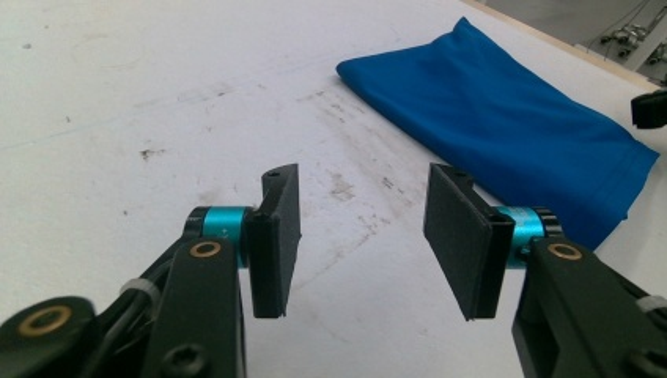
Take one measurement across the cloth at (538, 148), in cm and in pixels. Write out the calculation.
Physical size ~ 22.1 cm
Edges: (398, 51), (628, 210)
Size in pixels = sqrt((628 - 398)**2 + (210 - 51)**2) = 280 px
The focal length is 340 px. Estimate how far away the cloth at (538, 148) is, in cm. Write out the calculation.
Distance from the camera = focal length * physical size / size in pixels = 340 * 22.1 / 280 = 26.8 cm
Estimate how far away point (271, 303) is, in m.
0.084
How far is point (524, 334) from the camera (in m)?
0.073
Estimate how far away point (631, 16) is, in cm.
238.7
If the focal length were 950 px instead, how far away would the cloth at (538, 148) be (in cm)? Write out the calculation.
Distance from the camera = focal length * physical size / size in pixels = 950 * 22.1 / 280 = 75.0 cm
